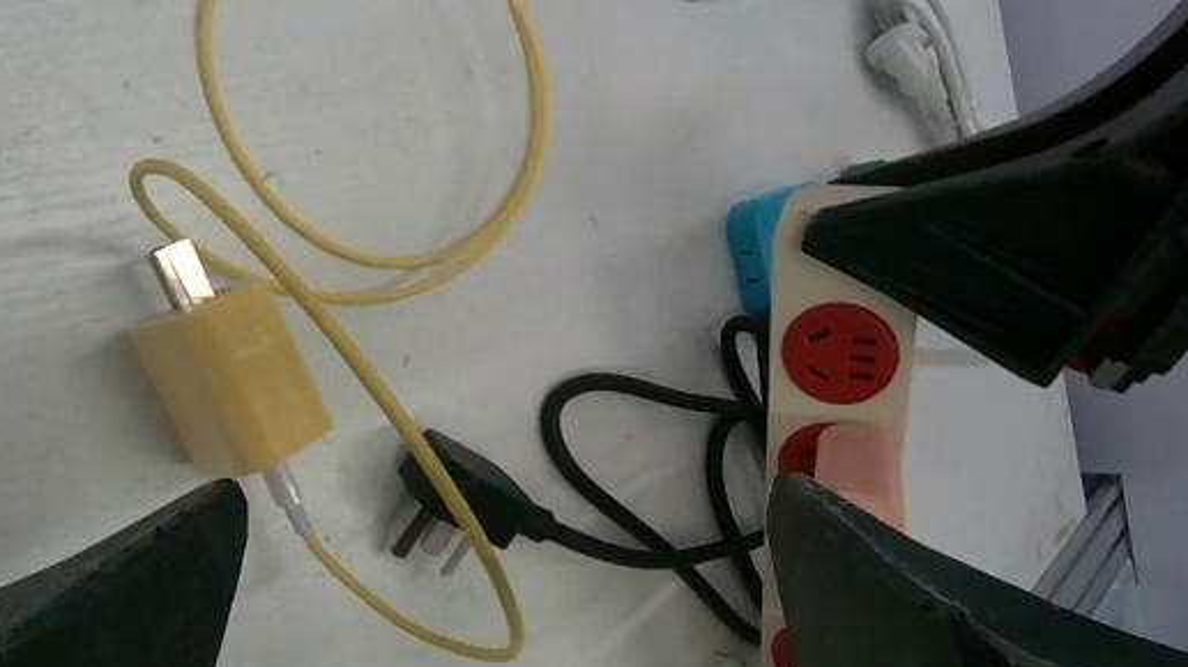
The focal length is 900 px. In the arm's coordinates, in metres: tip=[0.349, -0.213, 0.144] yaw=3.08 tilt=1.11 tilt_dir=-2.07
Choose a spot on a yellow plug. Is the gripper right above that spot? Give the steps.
Yellow plug: at (224, 359)
Going straight down, the gripper lands at: (275, 468)
Error right in the image ≈ -0.014 m
Error up in the image ≈ 0.025 m
Image right, in the arm's axes = (cos(yaw), sin(yaw)) = (cos(3.08), sin(3.08)) = (-0.998, 0.062)
Image up, in the arm's axes = (-sin(yaw), cos(yaw)) = (-0.062, -0.998)
Move = error right × image right + error up × image up = -0.014 × (-0.998, 0.062) + 0.025 × (-0.062, -0.998) = (0.012, -0.026) m
Target = tip + move = (0.349, -0.213) + (0.012, -0.026) = (0.361, -0.239) m
Length of the move = √(0.012² + (-0.026)²) = 0.029 m
Lined up (within 0.02 m)? 0.029 ≥ 0.02, so no
